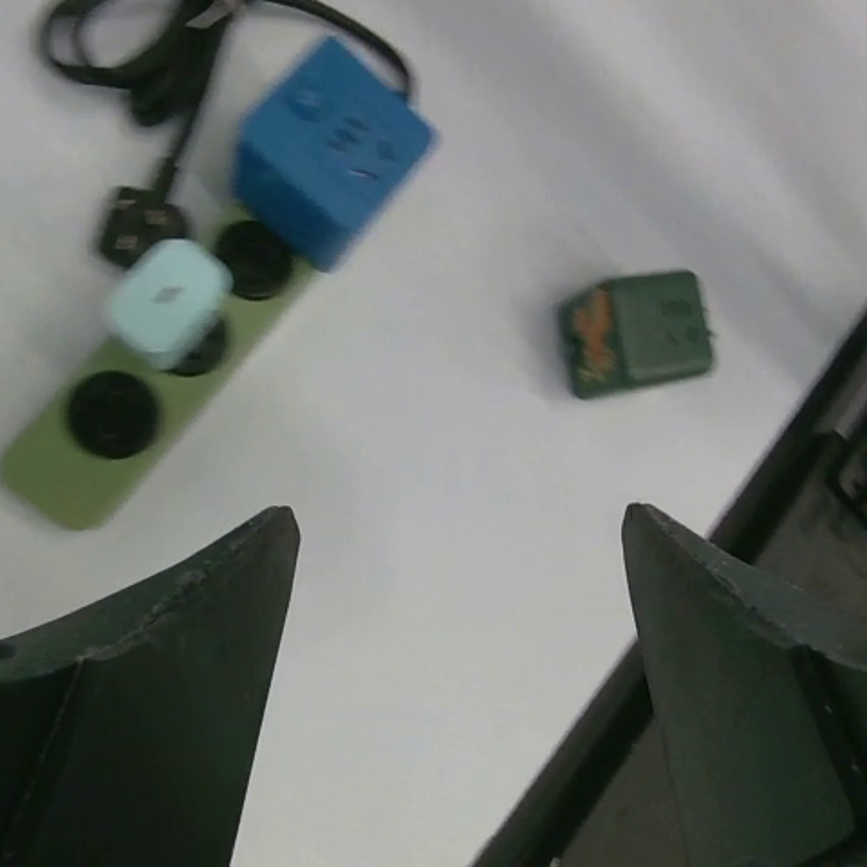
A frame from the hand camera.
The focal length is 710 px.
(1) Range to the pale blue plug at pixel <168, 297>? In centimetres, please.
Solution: 26.3
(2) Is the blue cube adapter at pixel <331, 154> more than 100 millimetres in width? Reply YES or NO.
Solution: NO.
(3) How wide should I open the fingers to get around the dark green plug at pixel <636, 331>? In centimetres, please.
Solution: 7.5
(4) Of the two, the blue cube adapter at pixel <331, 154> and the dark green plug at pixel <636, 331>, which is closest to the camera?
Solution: blue cube adapter
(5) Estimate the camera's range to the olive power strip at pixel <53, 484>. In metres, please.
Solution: 0.282
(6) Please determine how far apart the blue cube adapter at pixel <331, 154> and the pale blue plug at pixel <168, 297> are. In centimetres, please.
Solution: 8.2
